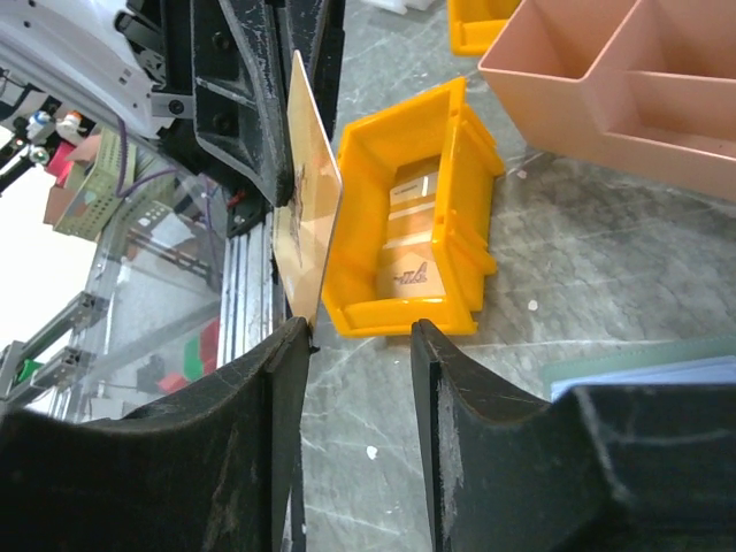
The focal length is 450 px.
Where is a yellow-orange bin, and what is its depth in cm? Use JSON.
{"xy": [420, 163], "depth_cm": 40.7}
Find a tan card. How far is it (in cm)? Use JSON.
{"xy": [303, 223], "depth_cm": 13.1}
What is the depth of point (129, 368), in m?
0.685
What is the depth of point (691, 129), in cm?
27.0
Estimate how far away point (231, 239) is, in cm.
60.9
